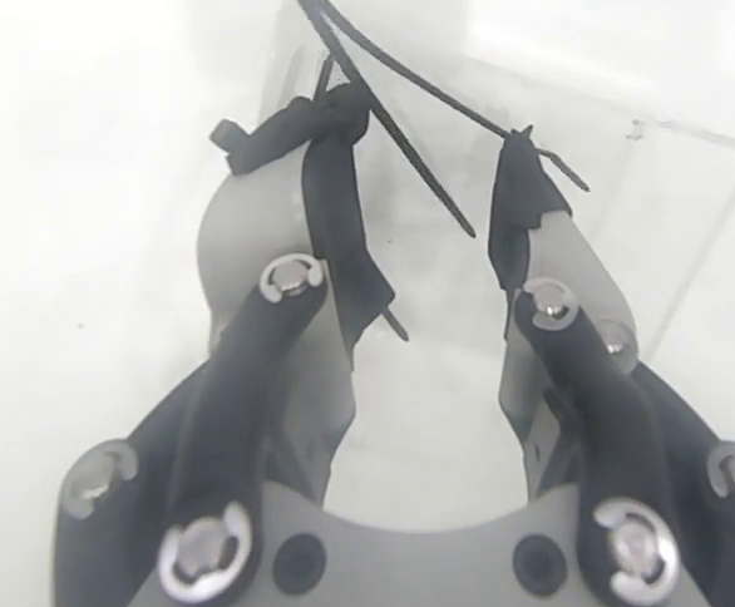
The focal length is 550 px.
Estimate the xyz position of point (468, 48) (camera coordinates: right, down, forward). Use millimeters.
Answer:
(26, -64, 127)

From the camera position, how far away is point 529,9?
4.73 inches

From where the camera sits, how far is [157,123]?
147 mm

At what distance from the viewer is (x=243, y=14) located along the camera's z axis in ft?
0.42

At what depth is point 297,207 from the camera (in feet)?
0.35

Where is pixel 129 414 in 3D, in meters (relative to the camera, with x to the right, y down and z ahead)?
(-0.075, 0.031, 0.205)

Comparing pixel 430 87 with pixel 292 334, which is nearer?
pixel 292 334

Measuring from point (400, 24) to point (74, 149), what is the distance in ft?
0.31

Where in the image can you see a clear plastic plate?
(662, 187)

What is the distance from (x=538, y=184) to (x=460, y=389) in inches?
3.48

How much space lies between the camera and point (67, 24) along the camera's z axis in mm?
135

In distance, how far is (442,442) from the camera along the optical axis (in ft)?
0.66

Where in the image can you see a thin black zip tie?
[424, 85]

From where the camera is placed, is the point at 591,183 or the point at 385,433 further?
the point at 385,433

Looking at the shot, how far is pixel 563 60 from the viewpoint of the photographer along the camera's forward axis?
0.13 metres

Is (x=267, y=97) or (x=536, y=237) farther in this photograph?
(x=267, y=97)

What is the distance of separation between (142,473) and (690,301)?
0.15 metres

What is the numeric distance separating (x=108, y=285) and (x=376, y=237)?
3.19 inches

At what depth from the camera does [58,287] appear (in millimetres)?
180
